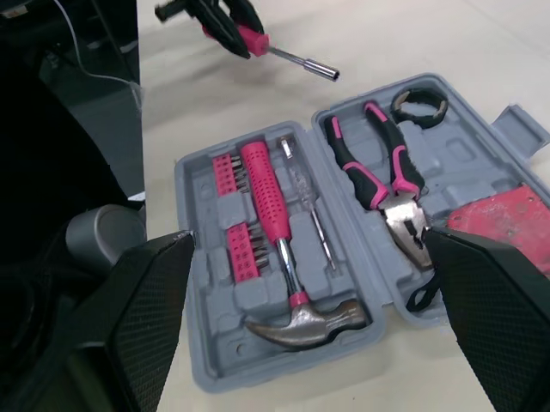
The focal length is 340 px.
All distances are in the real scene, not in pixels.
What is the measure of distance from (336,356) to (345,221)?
8.8cm

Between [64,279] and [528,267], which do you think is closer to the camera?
[528,267]

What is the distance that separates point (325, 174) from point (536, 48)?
0.25 meters

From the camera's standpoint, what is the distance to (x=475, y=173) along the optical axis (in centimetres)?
23.9

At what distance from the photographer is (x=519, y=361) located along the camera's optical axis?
0.205 feet

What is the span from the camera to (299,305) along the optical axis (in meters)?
0.21

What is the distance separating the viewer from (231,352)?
21.2 cm

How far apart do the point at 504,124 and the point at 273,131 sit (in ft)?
0.58

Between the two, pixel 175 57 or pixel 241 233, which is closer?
pixel 241 233

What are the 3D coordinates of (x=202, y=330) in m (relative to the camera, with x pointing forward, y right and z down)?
(0.211, -0.047, 0.079)

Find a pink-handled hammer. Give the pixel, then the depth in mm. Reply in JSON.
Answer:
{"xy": [292, 283], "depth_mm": 221}

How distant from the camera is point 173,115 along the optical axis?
0.37m

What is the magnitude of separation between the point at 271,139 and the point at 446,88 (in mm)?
154

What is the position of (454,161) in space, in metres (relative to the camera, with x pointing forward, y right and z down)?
(0.250, 0.133, -0.033)

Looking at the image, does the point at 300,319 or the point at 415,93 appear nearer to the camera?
the point at 300,319

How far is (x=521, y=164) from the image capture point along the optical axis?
0.728 ft

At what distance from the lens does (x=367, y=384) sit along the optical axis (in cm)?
18.6

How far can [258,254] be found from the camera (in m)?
0.24
